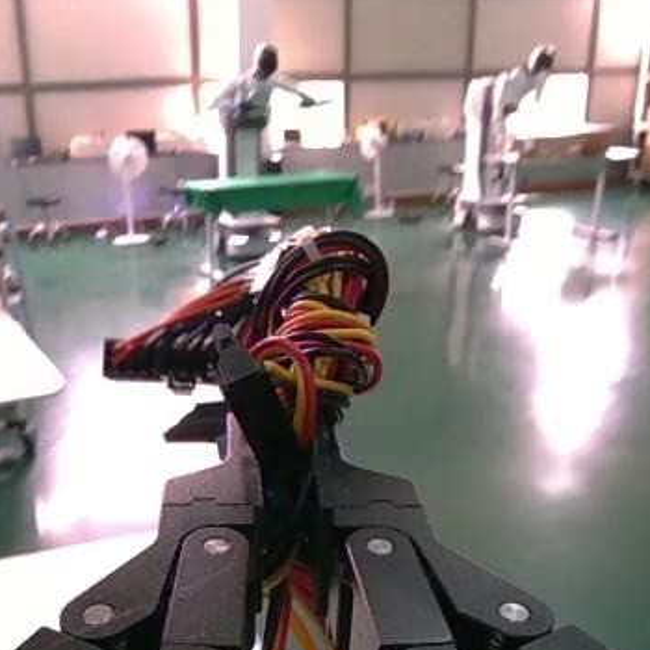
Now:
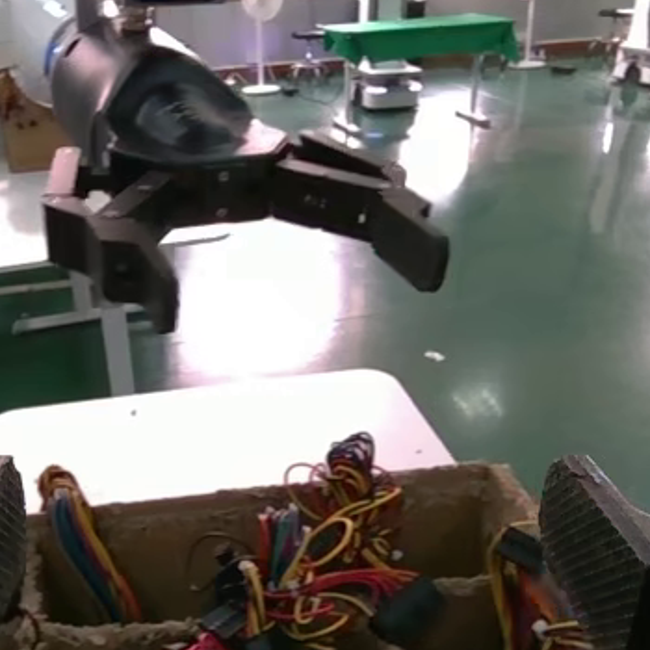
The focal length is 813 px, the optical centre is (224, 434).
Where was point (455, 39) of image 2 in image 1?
[306, 194]
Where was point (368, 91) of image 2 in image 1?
[231, 241]
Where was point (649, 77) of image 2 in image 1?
[484, 224]
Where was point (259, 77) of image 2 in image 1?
[128, 228]
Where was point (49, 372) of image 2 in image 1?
out of view
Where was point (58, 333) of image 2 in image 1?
out of view
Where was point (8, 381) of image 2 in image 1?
out of view
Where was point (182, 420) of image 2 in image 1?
out of view
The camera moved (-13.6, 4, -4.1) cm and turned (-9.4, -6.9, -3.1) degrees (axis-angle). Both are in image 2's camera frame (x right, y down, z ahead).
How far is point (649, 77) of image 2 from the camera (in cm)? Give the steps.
Same point in image 1: (484, 224)
Lens distortion: small
With the camera's turn undone = (484, 224) rotated by (9.4, 6.9, 3.1) degrees = (633, 78)
Disparity in x = 633 - 649 = -16 px
Pixels from centre = 633 - 224 = 409 px
Depth = (focal length × move right - pixels from centre × move ahead) / disparity = (813 × (-13.6) - 409 × (-4.1)) / (-16) = (-11056.8 - (-1676.9)) / (-16) = -9379.9 / (-16) = 586.2 cm
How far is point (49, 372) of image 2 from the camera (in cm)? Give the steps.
Same point in image 1: out of view, so can't triangulate
Depth by eye ≈ 262.6 cm
